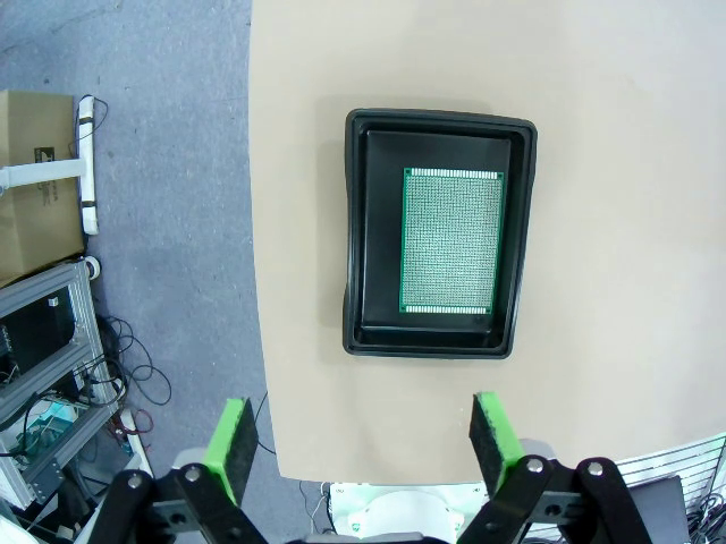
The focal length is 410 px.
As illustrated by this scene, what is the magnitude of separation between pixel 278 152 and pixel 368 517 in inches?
19.76

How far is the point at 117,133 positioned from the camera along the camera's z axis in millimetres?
1157

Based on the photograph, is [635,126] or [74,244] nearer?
[635,126]

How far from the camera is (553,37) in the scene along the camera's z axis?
0.27 meters

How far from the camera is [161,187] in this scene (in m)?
1.22

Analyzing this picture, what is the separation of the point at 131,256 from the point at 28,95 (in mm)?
667

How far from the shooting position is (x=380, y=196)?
30.6cm

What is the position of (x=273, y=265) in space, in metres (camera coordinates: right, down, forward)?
(-0.064, -0.012, 0.324)

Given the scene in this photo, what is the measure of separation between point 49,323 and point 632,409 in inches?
59.83

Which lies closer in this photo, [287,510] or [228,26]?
[228,26]

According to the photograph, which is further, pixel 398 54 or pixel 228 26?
pixel 228 26

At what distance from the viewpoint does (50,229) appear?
1096 mm

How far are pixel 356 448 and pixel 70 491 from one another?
175.0 cm

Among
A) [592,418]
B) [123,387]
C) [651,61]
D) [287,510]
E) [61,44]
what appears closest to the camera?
[651,61]

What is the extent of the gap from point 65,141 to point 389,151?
136.3 cm

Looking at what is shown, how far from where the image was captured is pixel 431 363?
13.77 inches

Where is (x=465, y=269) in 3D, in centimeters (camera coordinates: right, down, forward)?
(9.0, -0.9, 32.5)

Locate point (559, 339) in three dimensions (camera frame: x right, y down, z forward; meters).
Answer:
(0.190, 0.054, 0.347)

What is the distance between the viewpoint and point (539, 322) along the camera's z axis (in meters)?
0.34

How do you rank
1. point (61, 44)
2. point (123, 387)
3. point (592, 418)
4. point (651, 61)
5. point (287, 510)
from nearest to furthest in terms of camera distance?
1. point (651, 61)
2. point (592, 418)
3. point (61, 44)
4. point (123, 387)
5. point (287, 510)

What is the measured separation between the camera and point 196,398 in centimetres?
144.7

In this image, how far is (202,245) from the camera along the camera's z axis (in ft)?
4.17

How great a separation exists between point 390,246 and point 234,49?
1099 mm
